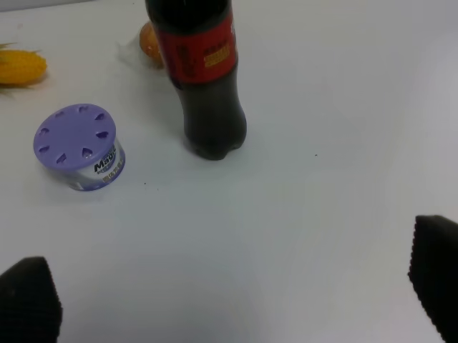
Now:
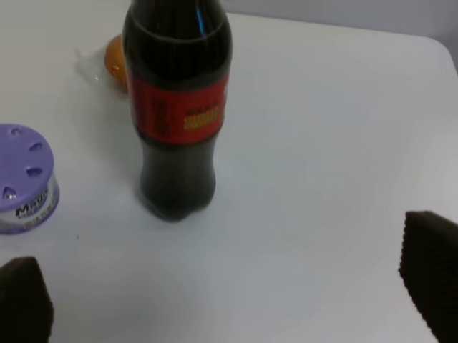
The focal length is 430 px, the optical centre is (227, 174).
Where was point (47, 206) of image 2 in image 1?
[117, 163]
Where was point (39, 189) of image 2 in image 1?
[108, 147]
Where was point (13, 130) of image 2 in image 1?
[79, 108]
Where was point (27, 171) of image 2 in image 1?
[97, 135]
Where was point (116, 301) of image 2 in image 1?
[182, 224]
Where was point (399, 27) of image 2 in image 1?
out of view
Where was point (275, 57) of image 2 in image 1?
[286, 12]
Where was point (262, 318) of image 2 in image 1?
[301, 219]
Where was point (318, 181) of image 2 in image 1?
[337, 108]
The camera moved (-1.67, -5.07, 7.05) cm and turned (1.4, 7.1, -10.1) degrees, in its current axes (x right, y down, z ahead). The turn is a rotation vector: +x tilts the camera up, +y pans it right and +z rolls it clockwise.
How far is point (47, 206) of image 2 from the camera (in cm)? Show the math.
In image 1: (117, 163)
Lens distortion: small
Corrected for the turn = (117, 163) rotated by (-1.4, -7.1, 10.1) degrees = (61, 149)
Disparity in y = 149 − 206 = -57 px
Pixels from centre = 149 − 174 = -25 px
Depth = (focal length × move down − pixels from centre × move ahead) ÷ disparity = (430 × (-5.07) − (-25) × 7.05) ÷ (-57) = (-2180.1 − (-176.25)) ÷ (-57) = -2003.85 ÷ (-57) = 35.2 cm
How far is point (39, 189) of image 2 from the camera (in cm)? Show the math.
In image 1: (108, 147)
Lens distortion: small
Corrected for the turn = (108, 147) rotated by (-1.4, -7.1, 10.1) degrees = (55, 130)
Disparity in y = 130 − 189 = -59 px
Pixels from centre = 130 − 174 = -44 px
Depth = (focal length × move down − pixels from centre × move ahead) ÷ disparity = (430 × (-5.07) − (-44) × 7.05) ÷ (-59) = (-2180.1 − (-310.2)) ÷ (-59) = -1869.9 ÷ (-59) = 31.7 cm
